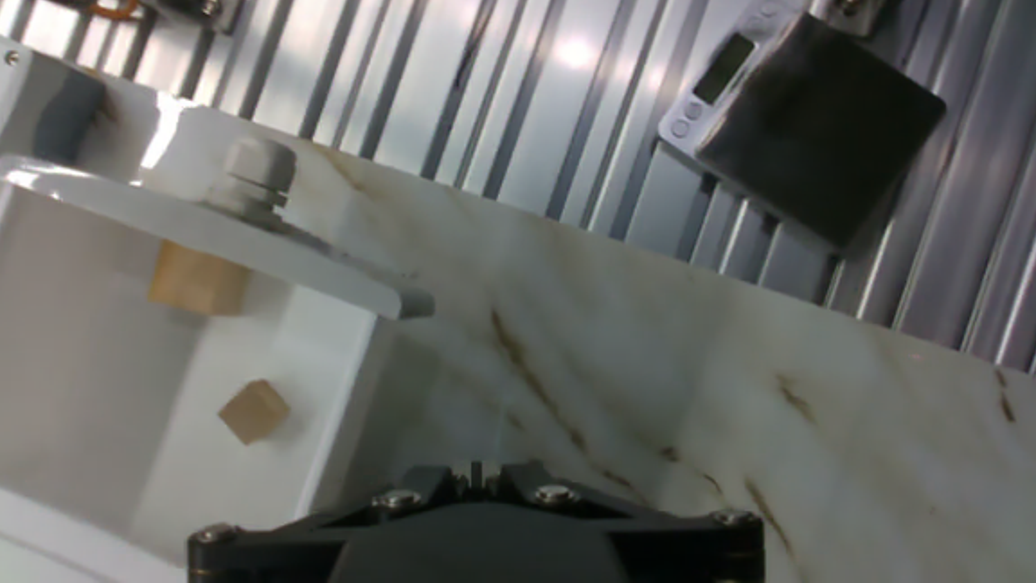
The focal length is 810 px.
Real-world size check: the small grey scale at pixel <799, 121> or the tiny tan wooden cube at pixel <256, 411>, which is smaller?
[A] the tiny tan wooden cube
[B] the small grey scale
A

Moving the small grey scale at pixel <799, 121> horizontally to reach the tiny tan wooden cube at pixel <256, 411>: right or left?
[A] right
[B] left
B

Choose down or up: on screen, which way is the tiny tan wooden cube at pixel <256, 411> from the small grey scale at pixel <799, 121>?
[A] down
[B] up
A

